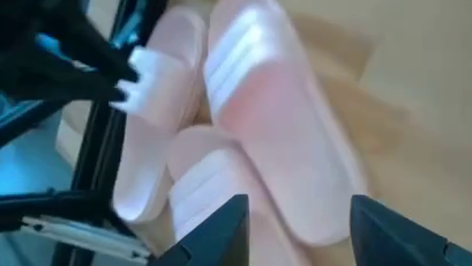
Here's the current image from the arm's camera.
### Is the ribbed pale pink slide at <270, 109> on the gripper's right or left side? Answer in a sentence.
The lateral correction needed for the ribbed pale pink slide at <270, 109> is to the left.

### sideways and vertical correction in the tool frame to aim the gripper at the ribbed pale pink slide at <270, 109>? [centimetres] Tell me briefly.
Move 1.3 cm left and 2.8 cm down.

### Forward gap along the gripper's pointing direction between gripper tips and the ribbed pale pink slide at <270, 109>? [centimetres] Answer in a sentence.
Ignoring sideways offset, the ribbed pale pink slide at <270, 109> is ahead of the fingertips along the approach axis by 22.3 cm.

